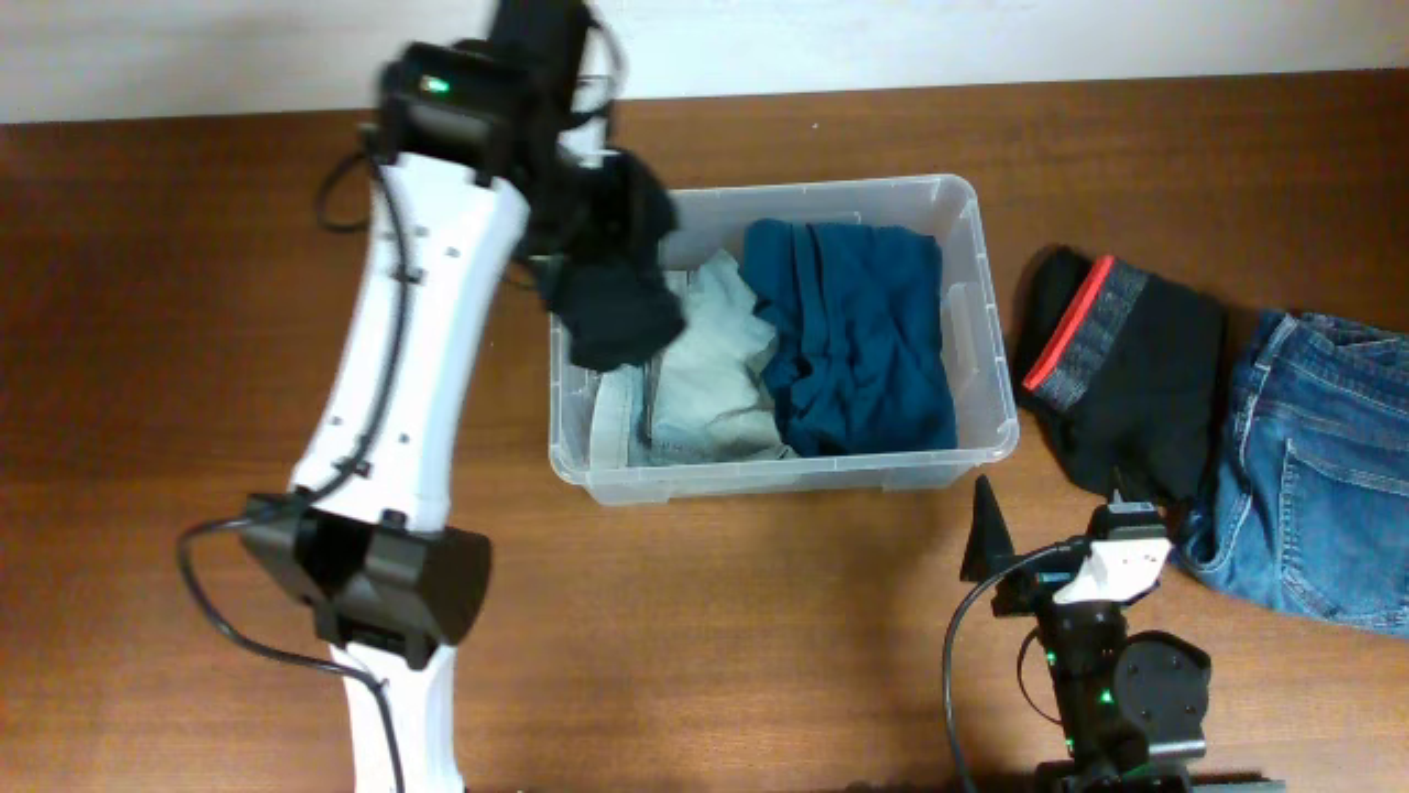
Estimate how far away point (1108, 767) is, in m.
0.626
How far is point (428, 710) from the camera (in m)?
0.597
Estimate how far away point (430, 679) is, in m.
0.571
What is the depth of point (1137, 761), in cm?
60.0
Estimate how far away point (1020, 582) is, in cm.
69.9
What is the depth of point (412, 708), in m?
0.578
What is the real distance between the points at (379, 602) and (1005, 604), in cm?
43.7
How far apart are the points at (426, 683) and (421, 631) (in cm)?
5.7
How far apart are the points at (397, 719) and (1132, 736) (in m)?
0.438
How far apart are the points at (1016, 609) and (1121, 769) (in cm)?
13.9
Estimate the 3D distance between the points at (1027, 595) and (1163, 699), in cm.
12.8
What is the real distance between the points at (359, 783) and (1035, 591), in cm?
46.6
